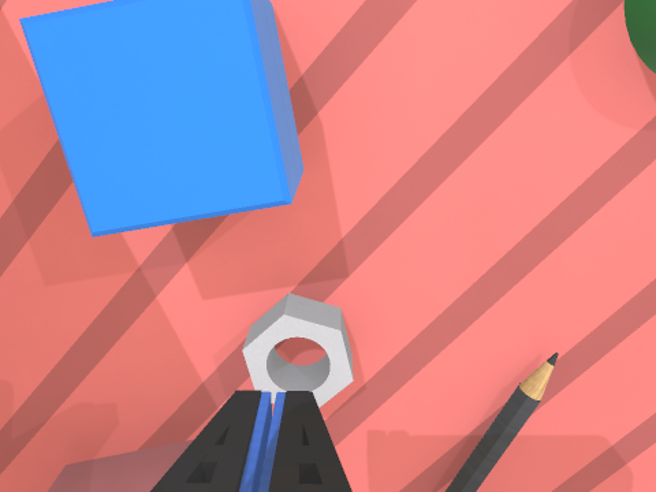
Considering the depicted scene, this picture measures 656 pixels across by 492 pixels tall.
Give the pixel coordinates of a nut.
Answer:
(308, 324)

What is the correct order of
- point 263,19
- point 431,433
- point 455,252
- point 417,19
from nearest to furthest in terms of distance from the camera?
point 263,19 → point 417,19 → point 455,252 → point 431,433

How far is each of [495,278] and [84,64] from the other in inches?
5.28

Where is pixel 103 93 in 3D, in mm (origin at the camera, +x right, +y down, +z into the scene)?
(-48, -32, 110)

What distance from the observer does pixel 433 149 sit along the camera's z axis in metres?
0.160

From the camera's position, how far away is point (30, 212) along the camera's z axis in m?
0.169

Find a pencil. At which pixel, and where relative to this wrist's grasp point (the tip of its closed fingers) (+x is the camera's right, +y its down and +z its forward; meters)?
(503,429), offset (0.071, 0.037, 0.094)

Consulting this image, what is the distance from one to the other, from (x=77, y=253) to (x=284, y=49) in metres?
0.095

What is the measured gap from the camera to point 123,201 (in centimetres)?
11.7

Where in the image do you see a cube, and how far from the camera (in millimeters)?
(168, 108), 111 millimeters

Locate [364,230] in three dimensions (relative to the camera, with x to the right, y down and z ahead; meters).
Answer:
(0.012, -0.005, 0.168)

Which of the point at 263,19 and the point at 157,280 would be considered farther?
the point at 157,280

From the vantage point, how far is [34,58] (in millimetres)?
108

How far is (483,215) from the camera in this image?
0.544 ft

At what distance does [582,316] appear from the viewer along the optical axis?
0.578 ft

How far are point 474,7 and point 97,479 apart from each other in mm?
201

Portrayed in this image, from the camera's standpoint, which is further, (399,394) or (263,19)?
(399,394)

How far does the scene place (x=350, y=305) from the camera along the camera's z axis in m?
0.177

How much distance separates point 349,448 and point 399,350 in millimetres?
46

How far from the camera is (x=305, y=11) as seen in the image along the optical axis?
5.83 inches
